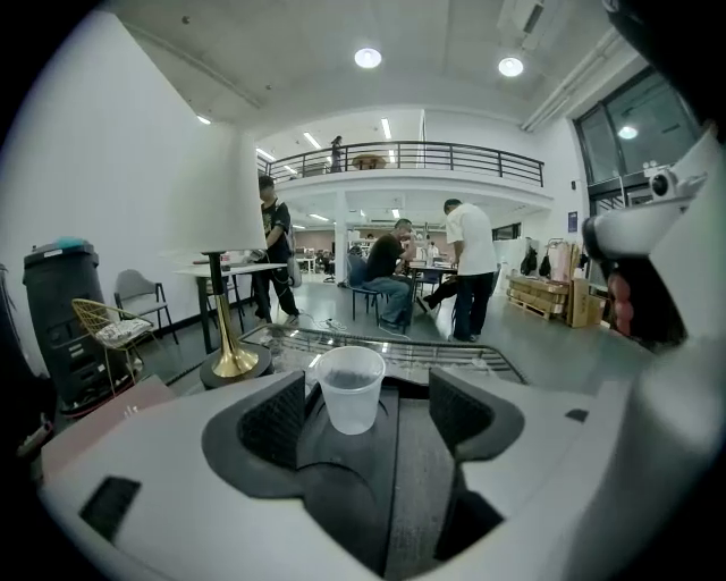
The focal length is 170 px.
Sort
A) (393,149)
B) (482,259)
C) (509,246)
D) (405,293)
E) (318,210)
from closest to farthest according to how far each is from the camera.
(482,259)
(405,293)
(393,149)
(509,246)
(318,210)

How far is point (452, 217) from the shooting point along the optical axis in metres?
1.469

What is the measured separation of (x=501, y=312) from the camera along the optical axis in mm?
2546

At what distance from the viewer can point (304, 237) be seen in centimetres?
817.5

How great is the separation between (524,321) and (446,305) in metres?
1.338

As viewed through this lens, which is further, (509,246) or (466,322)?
(509,246)

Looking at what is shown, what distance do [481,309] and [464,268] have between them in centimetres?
48.8

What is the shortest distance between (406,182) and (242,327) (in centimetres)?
402.6

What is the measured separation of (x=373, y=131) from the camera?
4.970 metres

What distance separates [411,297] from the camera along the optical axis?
1.849m

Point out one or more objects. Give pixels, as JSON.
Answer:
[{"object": "cup", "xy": [349, 388]}]

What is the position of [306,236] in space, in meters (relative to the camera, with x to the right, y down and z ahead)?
(-2.989, -2.671, 8.144)

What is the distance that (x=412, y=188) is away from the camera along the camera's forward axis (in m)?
3.449

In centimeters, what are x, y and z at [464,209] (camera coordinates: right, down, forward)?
(91.6, -75.1, 138.8)

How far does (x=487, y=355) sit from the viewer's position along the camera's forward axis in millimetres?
330

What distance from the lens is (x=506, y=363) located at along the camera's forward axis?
0.286m

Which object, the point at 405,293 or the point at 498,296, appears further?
the point at 498,296

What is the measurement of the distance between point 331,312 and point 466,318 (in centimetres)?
174.7
